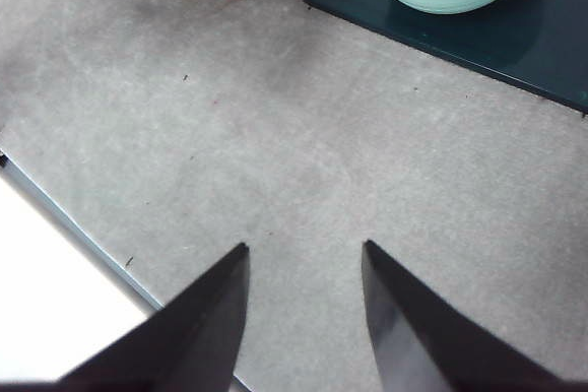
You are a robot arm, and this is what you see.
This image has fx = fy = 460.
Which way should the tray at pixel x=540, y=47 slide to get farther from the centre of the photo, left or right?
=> Right.
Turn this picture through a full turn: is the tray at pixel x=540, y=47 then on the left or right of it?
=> Right.
